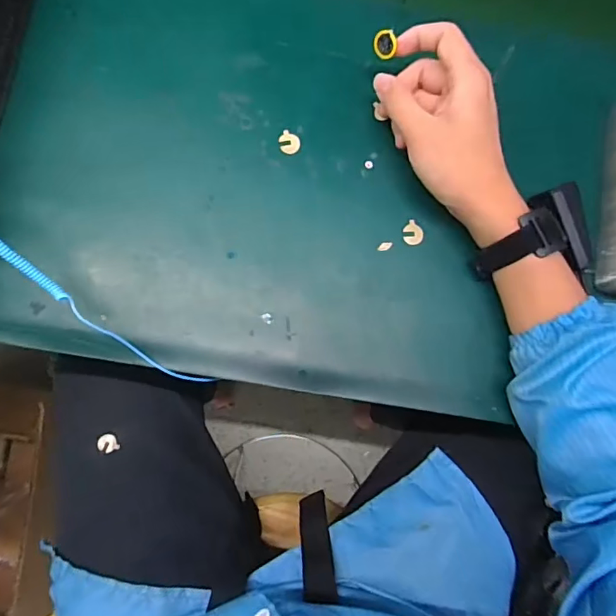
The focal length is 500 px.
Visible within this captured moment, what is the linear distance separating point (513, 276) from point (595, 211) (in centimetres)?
10.7

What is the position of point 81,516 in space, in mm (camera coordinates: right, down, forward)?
(-226, 207, 502)

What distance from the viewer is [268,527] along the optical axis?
66.7 centimetres

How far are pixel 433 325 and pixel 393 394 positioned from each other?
6.9 cm

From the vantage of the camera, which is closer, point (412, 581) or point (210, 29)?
point (210, 29)

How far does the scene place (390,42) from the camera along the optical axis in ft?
1.297

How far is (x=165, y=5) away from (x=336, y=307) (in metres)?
0.300

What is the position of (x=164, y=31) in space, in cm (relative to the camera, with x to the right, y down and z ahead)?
(-12.4, -23.8, 43.4)

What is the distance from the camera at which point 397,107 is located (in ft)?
1.276

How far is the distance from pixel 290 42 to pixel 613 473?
1.428ft

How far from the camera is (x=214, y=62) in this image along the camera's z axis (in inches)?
17.17

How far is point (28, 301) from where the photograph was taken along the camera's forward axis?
1.343 feet

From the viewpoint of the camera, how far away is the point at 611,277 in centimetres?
41.5

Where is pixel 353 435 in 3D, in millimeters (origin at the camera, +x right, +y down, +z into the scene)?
(101, 285, 1128)

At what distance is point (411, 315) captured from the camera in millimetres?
433

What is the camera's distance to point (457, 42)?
14.61 inches

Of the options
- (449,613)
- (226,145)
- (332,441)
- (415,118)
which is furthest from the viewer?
(332,441)

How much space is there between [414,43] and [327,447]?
2.972 feet

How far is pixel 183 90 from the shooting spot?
0.431 meters

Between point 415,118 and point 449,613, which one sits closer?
point 415,118

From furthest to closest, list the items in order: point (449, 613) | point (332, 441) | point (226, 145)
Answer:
point (332, 441), point (449, 613), point (226, 145)

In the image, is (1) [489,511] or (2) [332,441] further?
(2) [332,441]

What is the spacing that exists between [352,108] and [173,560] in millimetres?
465
